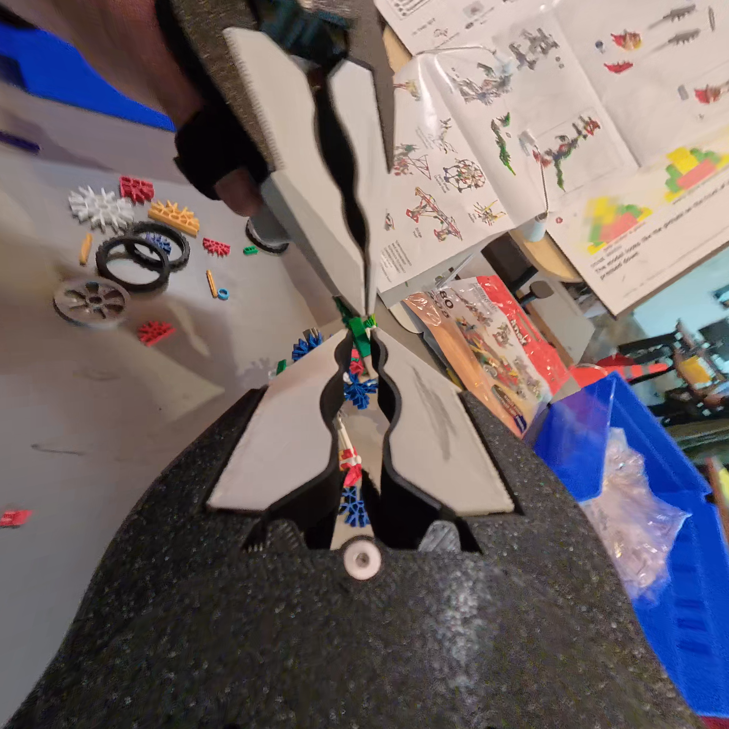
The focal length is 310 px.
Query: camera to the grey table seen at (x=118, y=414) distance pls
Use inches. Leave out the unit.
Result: 7
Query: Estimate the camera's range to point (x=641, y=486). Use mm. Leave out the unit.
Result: 388
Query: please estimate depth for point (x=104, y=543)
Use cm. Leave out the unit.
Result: 16
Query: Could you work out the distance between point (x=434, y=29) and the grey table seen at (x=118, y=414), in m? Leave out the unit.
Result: 0.45
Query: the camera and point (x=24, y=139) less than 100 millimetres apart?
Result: no
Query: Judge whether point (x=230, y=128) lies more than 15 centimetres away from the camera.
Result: no
